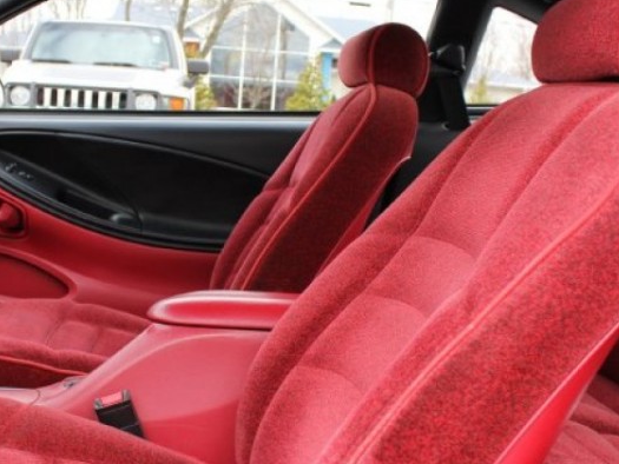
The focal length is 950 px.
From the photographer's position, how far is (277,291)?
1.81 metres

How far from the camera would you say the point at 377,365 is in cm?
111

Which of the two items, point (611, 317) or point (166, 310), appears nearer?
point (611, 317)

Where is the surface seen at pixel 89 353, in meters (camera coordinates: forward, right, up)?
(1.89, -0.45, -0.25)

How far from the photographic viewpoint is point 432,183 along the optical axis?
1250mm

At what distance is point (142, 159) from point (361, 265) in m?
1.63

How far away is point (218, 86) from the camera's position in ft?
9.37

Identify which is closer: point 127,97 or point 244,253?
point 244,253

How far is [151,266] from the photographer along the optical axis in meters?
2.67

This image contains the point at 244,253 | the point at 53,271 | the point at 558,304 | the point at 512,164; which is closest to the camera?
the point at 558,304

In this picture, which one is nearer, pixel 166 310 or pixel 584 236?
pixel 584 236

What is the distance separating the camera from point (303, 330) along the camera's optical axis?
1.27 metres

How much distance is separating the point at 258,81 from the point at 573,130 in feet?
6.62

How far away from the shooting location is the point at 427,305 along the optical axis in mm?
1112

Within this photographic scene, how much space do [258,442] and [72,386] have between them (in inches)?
19.7

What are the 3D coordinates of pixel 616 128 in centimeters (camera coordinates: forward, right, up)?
(89, 28, 9)

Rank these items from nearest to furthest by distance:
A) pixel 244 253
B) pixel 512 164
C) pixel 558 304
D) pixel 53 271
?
pixel 558 304, pixel 512 164, pixel 244 253, pixel 53 271

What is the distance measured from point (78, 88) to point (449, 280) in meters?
2.02

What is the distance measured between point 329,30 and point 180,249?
2.44 ft

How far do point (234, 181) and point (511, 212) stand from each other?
6.26 feet

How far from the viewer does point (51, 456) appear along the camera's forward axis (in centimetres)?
127

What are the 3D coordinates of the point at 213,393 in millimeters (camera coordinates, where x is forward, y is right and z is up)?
(1480, -150, -255)

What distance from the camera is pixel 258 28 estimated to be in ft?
9.07
